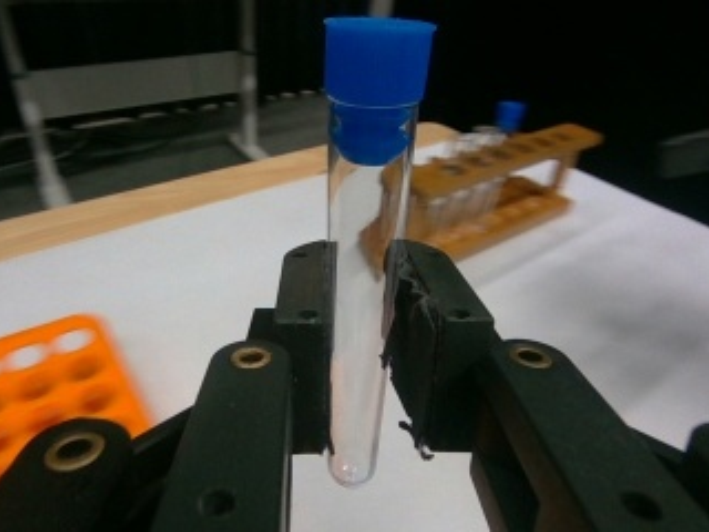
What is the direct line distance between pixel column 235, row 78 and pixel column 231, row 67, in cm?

Looks like 4.6 cm.

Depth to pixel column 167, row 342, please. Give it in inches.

Approximately 12.3 in.

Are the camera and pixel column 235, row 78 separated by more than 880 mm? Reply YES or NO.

YES

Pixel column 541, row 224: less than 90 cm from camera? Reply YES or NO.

YES

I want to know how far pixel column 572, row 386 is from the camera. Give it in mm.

I'd say 66 mm.

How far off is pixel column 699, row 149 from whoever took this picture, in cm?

Close to 32.6 cm.

